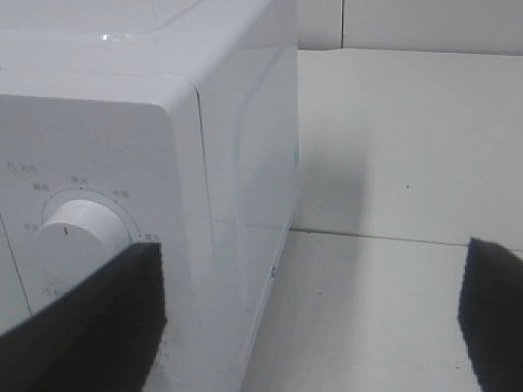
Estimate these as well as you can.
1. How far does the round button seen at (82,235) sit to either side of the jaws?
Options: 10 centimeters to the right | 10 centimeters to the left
10 centimeters to the left
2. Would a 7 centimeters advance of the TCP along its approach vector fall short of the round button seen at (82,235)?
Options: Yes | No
Yes
